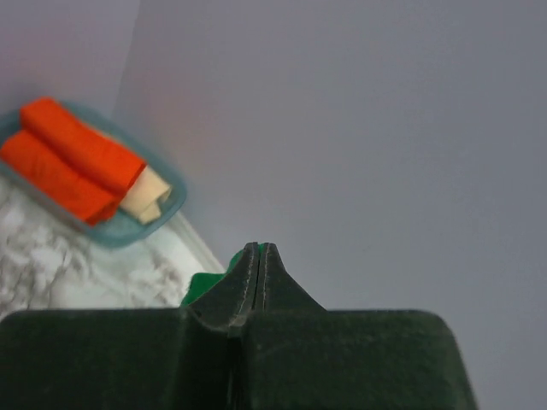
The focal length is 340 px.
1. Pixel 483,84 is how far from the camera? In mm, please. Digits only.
390
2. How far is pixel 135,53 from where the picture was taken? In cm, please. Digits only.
73.3
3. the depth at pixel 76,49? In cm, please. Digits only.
66.6
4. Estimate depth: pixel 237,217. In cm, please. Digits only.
70.4
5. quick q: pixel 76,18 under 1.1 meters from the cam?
Yes
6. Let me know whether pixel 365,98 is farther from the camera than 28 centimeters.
Yes
